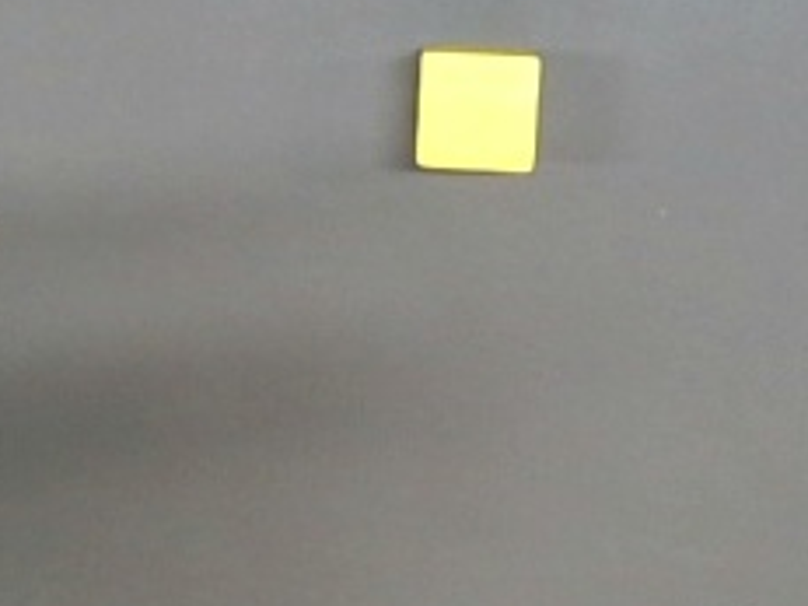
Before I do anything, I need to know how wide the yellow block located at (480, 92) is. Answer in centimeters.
4.8
